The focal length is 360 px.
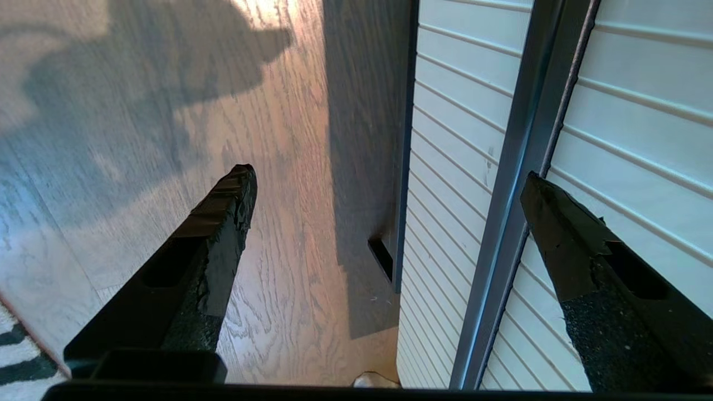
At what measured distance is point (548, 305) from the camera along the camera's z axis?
0.192 metres

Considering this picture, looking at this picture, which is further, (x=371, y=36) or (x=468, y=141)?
(x=371, y=36)

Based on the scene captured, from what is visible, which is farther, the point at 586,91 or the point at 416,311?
the point at 416,311

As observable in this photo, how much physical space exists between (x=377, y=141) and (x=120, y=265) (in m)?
0.346

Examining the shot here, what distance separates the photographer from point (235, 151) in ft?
1.307

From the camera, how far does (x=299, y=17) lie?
1.145 ft

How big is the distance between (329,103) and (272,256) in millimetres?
224

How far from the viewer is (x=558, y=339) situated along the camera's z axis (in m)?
0.190

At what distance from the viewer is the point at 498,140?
20.9 cm

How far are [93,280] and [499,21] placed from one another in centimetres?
49.2

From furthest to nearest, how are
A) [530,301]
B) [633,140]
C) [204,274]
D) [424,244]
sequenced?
[424,244], [530,301], [633,140], [204,274]

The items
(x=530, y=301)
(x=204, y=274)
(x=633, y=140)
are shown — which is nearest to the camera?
(x=204, y=274)

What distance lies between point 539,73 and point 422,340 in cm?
31.3

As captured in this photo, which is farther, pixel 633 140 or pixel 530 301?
pixel 530 301

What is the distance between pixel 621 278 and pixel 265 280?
1.578 feet

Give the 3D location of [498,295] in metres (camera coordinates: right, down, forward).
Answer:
(0.087, 0.058, 0.222)

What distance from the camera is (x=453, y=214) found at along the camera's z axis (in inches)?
10.85

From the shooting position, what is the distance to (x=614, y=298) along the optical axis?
7.8 centimetres

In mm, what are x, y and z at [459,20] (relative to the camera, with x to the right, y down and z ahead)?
(63, -113, 222)

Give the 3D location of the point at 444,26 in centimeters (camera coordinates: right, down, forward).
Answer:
(5.8, -11.8, 24.0)

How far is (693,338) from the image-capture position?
6.7 cm

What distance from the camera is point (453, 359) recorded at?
1.053 feet

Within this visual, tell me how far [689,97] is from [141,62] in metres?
0.383
